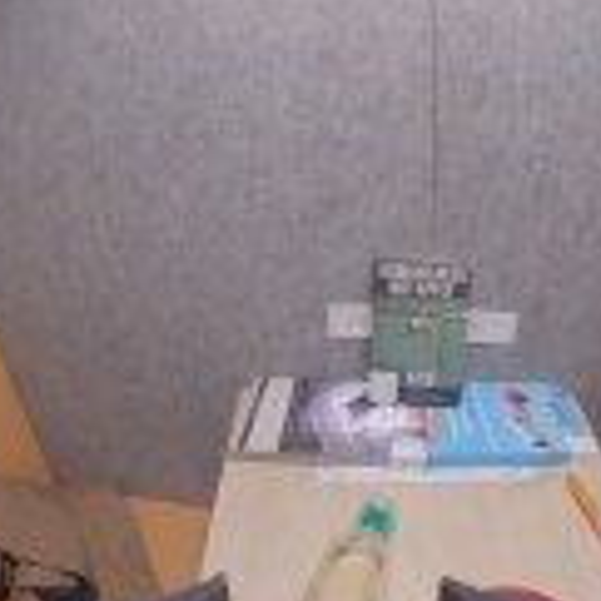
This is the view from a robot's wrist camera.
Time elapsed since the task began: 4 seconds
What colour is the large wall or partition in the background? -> The wall or partition is grey.
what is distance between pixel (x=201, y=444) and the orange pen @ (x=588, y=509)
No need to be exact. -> 67 cm
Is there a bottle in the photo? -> Yes, there is a bottle in the photo.
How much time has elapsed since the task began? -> 4 seconds
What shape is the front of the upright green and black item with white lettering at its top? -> Its front is rectangular.
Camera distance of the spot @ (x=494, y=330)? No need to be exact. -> 63 cm
